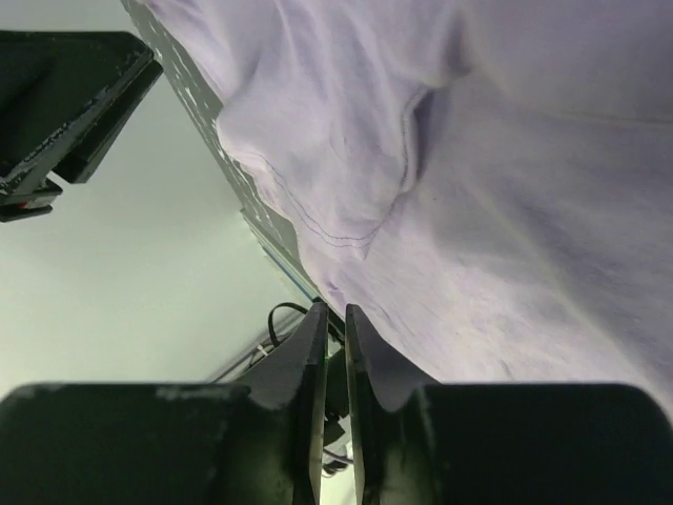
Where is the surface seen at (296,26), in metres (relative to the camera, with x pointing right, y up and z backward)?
(-0.014, 0.072, -0.128)

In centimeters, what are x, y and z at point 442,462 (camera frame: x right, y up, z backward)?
(0.8, -1.6, -3.3)

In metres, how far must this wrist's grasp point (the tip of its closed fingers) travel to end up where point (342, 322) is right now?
0.335

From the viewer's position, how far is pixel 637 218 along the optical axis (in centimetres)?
7.9

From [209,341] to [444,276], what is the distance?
0.655 m

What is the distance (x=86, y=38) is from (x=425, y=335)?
0.721 feet

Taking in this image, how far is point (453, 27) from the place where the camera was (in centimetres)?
8.3

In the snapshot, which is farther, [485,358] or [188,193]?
[188,193]

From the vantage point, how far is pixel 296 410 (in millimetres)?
63

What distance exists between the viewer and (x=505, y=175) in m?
0.103

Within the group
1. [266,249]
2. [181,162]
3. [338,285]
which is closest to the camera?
[338,285]

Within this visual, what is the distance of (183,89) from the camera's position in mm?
399

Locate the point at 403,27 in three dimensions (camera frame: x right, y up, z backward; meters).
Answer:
(0.014, 0.052, -0.093)

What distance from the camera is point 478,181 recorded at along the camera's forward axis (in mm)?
113

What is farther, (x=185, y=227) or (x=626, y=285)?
(x=185, y=227)

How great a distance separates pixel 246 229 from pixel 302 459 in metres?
0.604

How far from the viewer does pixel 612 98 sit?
0.226 feet

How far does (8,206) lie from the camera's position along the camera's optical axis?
17.1cm

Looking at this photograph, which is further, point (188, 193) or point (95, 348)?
point (95, 348)

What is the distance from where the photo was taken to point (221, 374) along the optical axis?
810 millimetres

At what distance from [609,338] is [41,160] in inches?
8.23

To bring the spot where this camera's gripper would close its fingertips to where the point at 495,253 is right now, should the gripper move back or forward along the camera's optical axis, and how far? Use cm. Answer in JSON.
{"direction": "back", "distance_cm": 2.1}

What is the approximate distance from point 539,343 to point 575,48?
100mm

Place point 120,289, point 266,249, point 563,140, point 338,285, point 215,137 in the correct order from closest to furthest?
1. point 563,140
2. point 338,285
3. point 215,137
4. point 120,289
5. point 266,249

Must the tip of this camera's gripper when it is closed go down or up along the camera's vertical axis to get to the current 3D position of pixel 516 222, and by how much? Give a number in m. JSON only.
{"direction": "up", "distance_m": 0.029}

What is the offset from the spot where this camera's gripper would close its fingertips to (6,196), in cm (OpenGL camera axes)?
(-12.6, 4.3, -0.6)

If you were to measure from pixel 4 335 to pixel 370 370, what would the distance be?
61.8cm
